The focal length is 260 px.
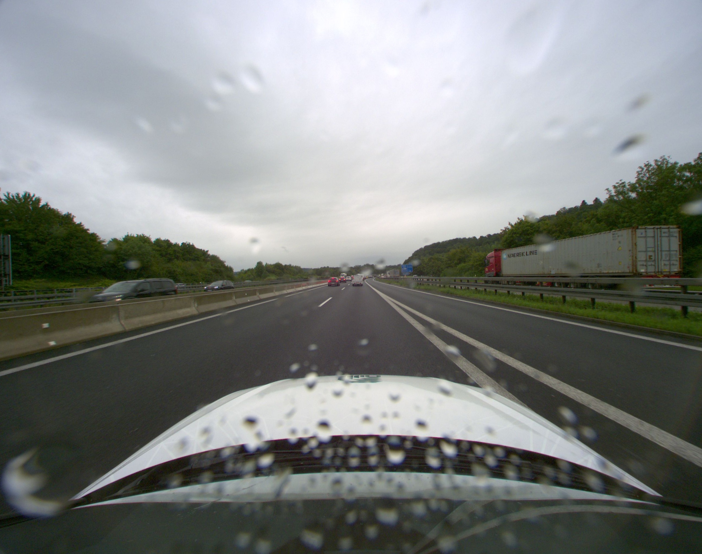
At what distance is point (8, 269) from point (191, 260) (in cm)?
5129

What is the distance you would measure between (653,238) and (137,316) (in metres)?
22.5

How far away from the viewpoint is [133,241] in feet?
167

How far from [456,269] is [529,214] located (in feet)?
94.2

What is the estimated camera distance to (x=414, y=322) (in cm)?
868

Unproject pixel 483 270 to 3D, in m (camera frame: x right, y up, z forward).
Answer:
(26.47, 0.96, 54.75)

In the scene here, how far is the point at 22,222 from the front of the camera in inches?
1479

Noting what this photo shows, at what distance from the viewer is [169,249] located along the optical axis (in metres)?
69.4

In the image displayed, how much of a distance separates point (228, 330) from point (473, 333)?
6.93 meters

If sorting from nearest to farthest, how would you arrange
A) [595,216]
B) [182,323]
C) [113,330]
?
[113,330]
[182,323]
[595,216]

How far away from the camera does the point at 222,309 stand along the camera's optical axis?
42.2 ft

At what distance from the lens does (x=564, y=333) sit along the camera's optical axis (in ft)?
22.2

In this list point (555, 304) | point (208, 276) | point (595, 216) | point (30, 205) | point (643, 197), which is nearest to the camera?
point (555, 304)

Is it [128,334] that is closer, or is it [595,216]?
[128,334]

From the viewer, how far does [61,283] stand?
39997 mm

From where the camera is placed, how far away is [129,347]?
5.96 meters

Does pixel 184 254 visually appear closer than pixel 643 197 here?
No

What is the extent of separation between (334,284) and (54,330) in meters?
37.0

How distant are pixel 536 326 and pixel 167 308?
1233cm

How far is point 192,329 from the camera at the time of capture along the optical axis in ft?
26.6

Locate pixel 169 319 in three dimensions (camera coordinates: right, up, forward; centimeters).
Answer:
(-677, -158, 951)

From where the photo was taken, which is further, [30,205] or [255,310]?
[30,205]

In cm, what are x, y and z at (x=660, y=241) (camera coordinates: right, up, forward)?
(1527, 169, 1314)
